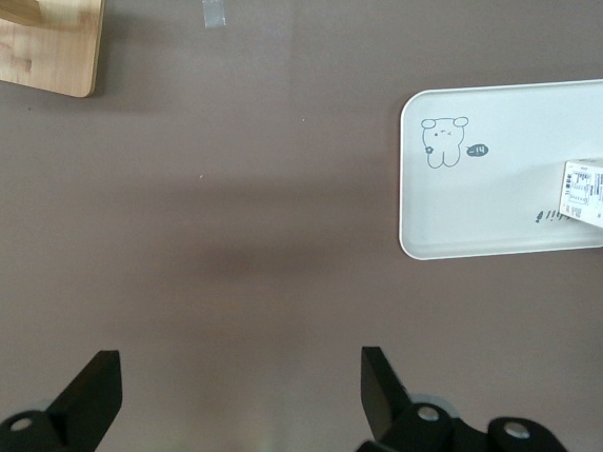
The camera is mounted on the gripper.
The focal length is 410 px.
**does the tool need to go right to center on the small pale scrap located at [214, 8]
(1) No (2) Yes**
1

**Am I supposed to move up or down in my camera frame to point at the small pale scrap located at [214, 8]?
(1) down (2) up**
2

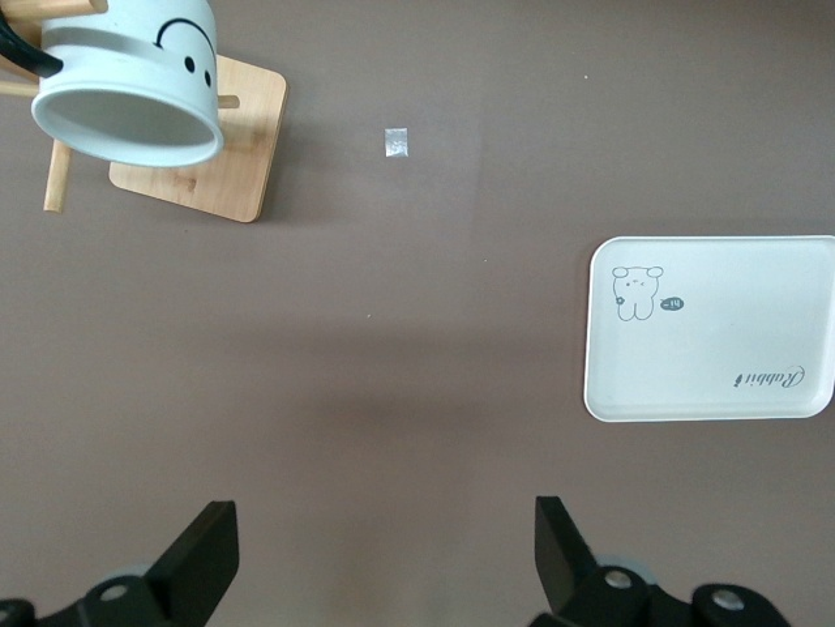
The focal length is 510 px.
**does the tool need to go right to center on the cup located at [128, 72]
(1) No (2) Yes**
1

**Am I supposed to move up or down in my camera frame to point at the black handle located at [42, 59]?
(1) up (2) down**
1

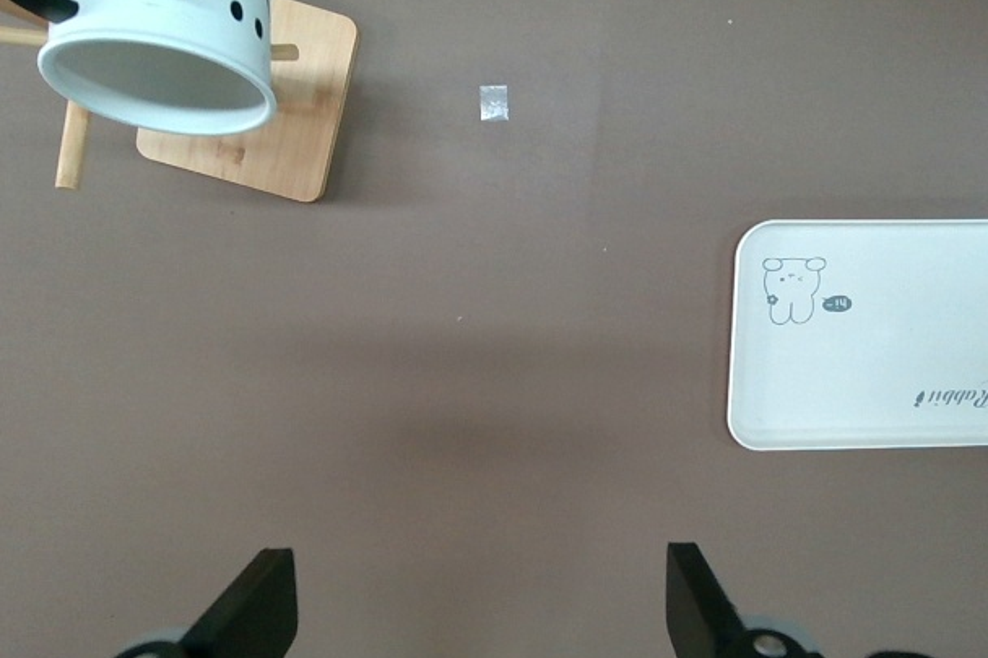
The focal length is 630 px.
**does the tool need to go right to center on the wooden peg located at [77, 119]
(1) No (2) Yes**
1

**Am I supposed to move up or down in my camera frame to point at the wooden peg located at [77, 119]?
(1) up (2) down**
1

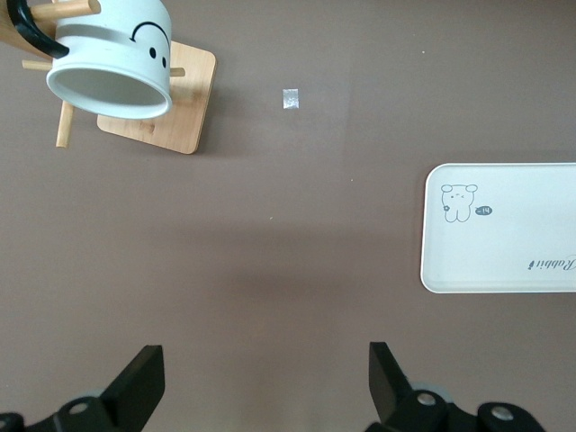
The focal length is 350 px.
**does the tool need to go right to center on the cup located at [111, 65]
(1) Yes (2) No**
2

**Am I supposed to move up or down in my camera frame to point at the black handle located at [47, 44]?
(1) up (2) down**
1

